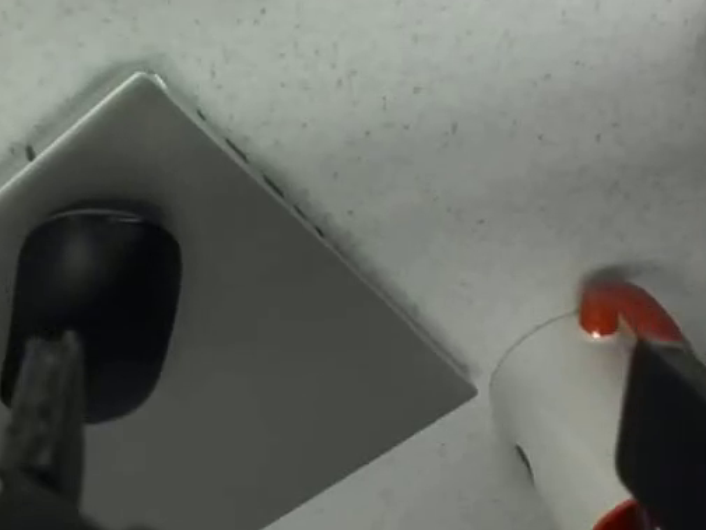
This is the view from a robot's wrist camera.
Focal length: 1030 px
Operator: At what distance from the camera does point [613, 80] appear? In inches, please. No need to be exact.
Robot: Approximately 17 inches.
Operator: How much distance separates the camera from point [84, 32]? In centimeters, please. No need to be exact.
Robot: It's roughly 35 centimeters from the lens.
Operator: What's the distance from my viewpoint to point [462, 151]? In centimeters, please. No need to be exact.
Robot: About 42 centimeters from the camera.
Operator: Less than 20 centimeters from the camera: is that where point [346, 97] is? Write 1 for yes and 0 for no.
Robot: 0
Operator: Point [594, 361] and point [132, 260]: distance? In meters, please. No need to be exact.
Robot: Looks like 0.22 meters.
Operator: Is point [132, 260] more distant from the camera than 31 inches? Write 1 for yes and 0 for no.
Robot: 0
